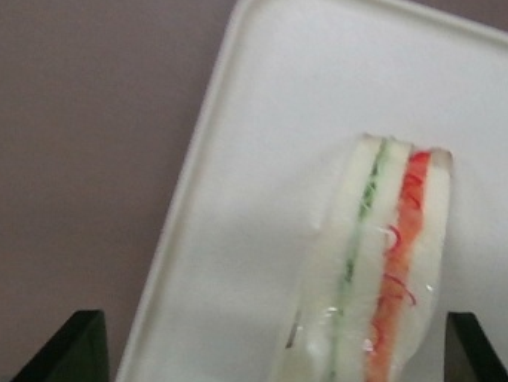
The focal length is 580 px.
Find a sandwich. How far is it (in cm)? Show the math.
Location: (379, 278)
Opposite edges: (299, 288), (428, 325)
Span in pixels = √((428 - 299)² + (325 - 288)²) = 134 px
Physical span ≈ 5.6 cm
Depth = focal length · physical span / span in pixels = 580 · 5.6 / 134 = 24.2 cm
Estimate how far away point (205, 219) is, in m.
0.301
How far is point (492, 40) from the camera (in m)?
0.287
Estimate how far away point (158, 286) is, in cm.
29.8
